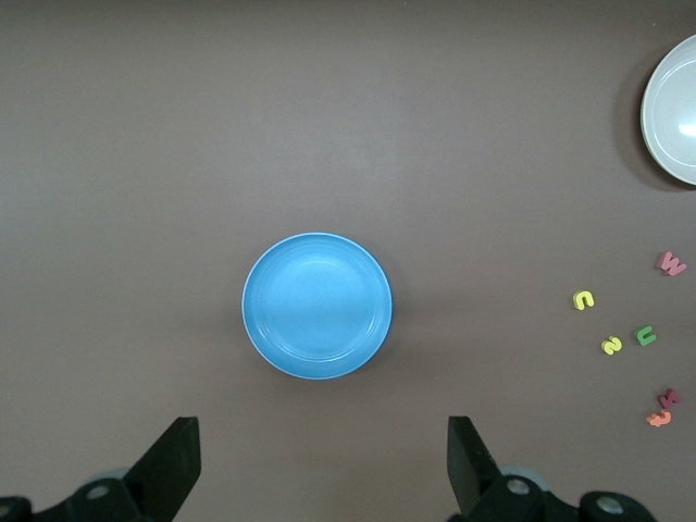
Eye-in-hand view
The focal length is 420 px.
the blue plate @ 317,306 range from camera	577 mm.
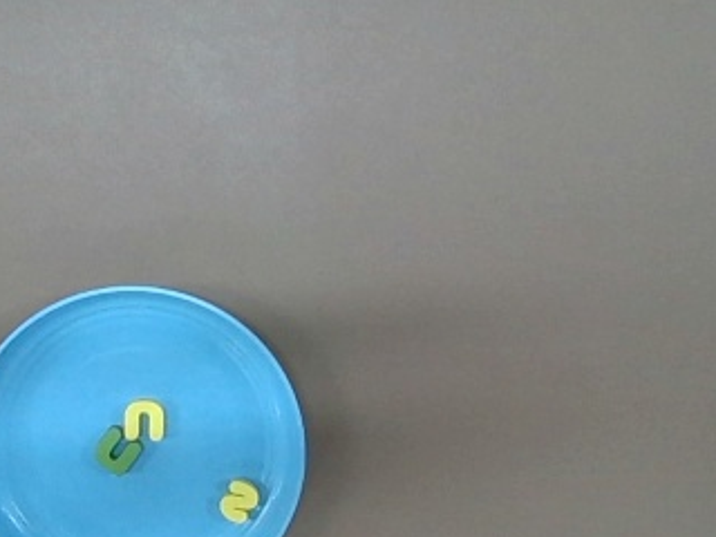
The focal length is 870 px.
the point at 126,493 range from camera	506 mm.
